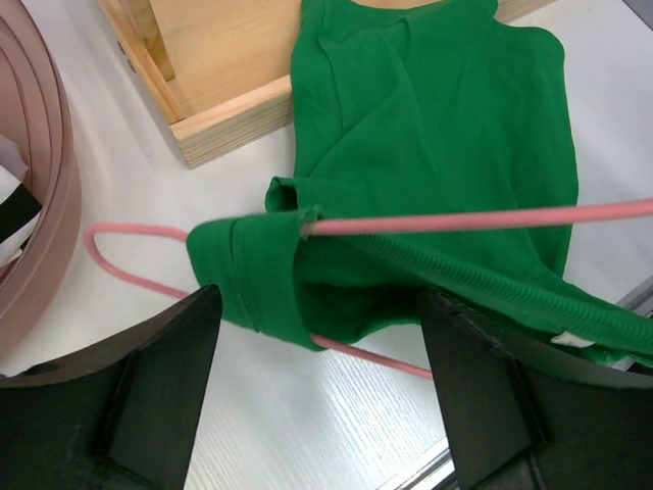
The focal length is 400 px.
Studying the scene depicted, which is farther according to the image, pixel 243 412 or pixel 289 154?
pixel 289 154

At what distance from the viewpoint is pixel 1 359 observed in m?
0.283

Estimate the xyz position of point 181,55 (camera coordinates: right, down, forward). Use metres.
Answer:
(-0.150, -0.197, 0.403)

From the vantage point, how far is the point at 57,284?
0.292 metres

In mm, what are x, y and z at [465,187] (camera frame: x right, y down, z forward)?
(133, -59, 382)

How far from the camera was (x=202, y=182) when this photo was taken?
0.369 metres

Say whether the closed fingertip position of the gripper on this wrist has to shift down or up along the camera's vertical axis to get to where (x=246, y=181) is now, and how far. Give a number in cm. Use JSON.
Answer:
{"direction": "up", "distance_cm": 8.3}

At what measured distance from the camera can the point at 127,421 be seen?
0.263 feet

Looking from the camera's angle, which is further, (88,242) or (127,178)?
(127,178)

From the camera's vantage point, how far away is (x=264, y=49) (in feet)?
1.369

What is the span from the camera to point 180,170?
370 mm

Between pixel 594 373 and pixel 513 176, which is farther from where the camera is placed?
pixel 513 176

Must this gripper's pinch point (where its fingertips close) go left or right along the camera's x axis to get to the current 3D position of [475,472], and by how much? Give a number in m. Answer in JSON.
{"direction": "right", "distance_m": 0.039}

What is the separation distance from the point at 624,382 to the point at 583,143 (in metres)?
0.450

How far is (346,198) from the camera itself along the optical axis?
0.337m

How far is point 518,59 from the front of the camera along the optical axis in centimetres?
42.4

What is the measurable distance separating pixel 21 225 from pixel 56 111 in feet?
0.285

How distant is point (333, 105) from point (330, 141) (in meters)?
0.039

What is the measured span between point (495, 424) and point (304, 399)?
251 millimetres

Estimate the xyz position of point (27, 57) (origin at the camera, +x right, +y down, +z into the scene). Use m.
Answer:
(-0.220, -0.140, 0.288)

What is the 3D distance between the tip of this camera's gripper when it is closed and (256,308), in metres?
0.027

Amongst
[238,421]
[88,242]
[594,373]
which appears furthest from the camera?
[88,242]

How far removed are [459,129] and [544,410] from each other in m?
0.377

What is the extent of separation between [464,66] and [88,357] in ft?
1.469

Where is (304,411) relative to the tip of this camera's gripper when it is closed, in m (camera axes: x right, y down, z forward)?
(-0.017, 0.111, 0.167)

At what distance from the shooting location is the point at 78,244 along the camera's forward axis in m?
0.339

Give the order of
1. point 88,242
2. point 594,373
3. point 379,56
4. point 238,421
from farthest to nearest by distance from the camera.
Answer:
point 379,56
point 88,242
point 238,421
point 594,373
